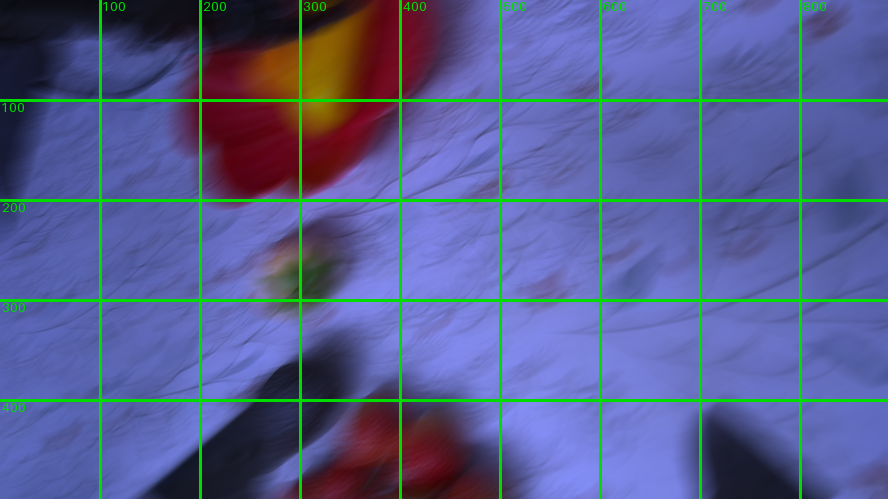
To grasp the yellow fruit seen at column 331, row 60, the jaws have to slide left.
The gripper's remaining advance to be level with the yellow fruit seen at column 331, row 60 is 0.275 m.
